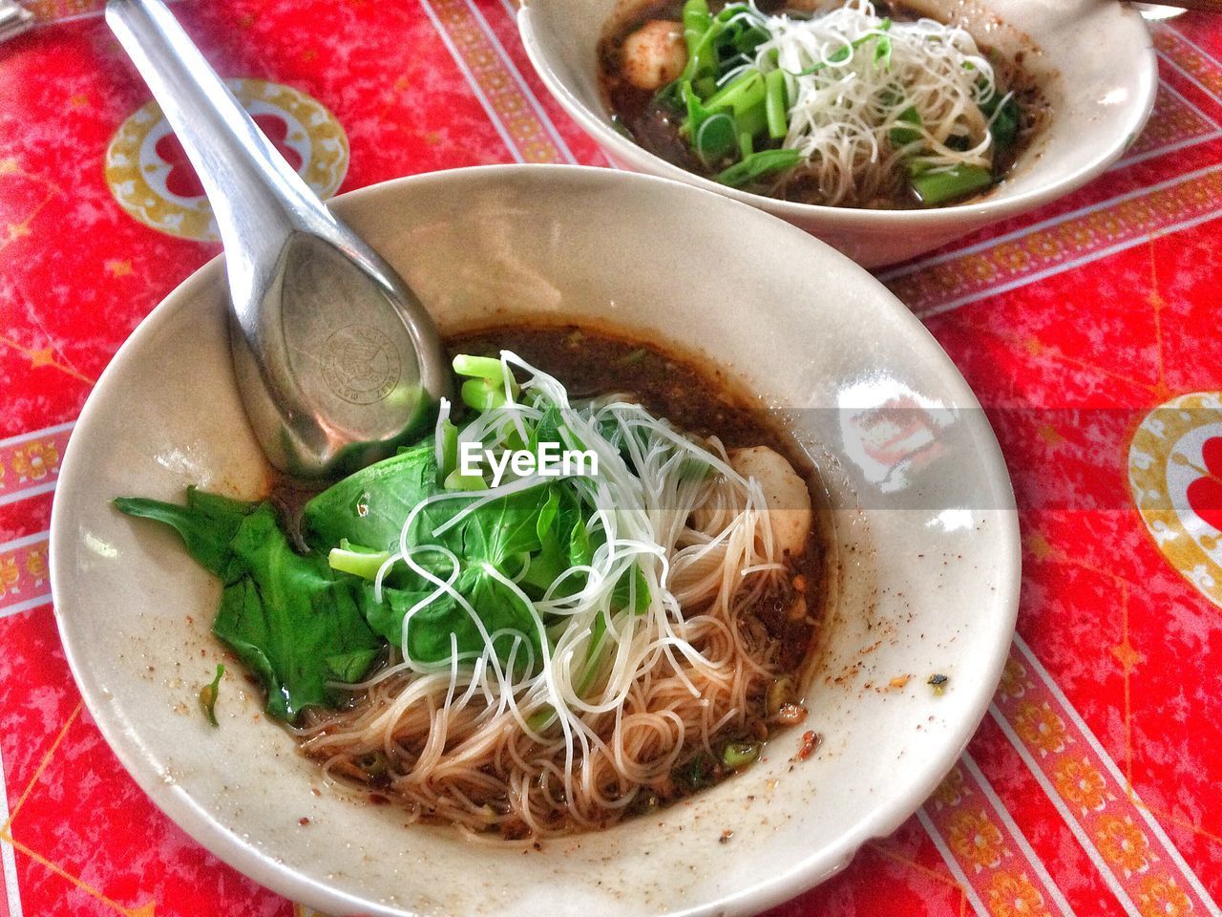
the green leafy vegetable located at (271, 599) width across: 41 millimeters
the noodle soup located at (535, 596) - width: 102 millimeters
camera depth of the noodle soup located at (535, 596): 187 millimeters
